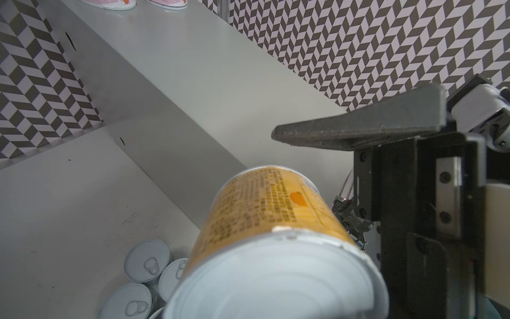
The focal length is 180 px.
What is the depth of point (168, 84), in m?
0.21
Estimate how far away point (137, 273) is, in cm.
33.0
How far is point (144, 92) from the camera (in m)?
0.23
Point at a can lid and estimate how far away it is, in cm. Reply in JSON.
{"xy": [149, 256], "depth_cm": 35.0}
